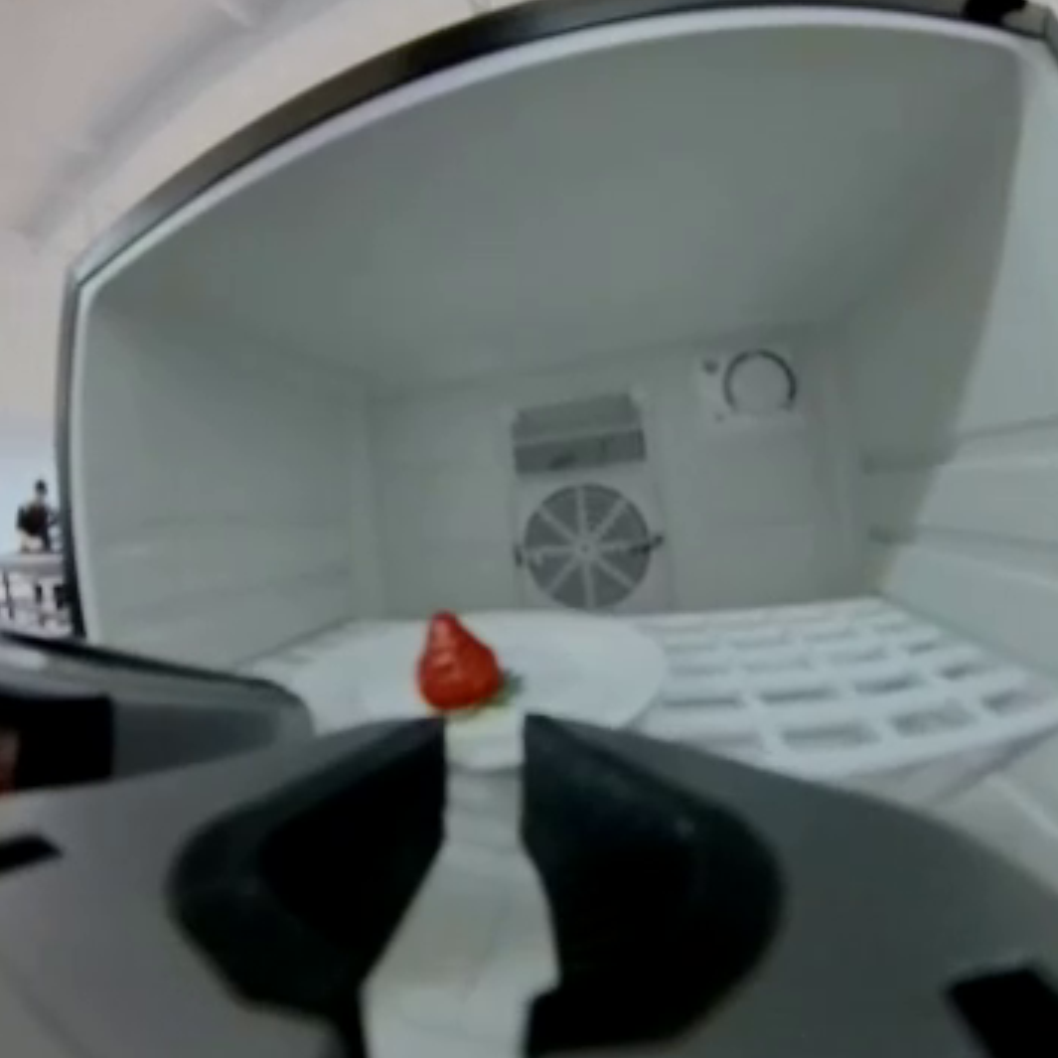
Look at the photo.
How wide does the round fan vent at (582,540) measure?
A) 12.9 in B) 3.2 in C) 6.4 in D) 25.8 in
B
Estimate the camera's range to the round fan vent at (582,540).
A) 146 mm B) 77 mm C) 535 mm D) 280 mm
D
